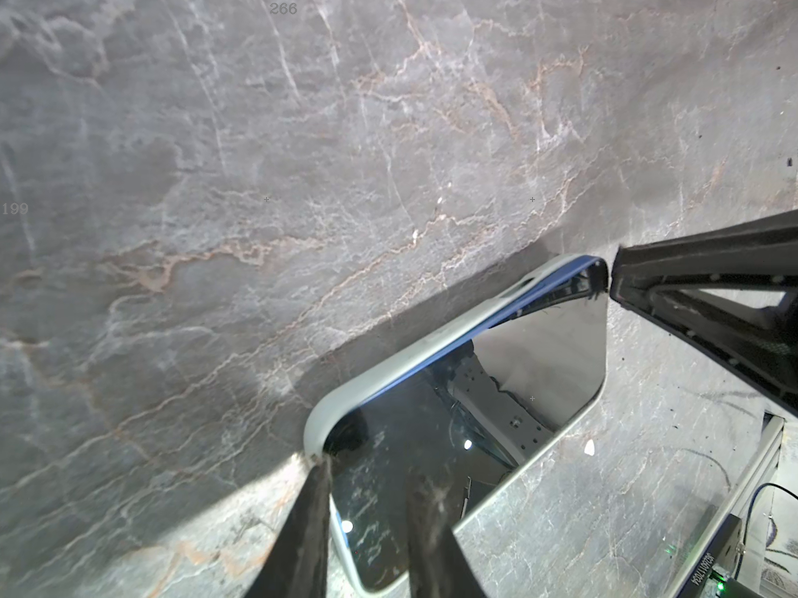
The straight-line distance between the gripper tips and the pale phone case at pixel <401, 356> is 39 mm.
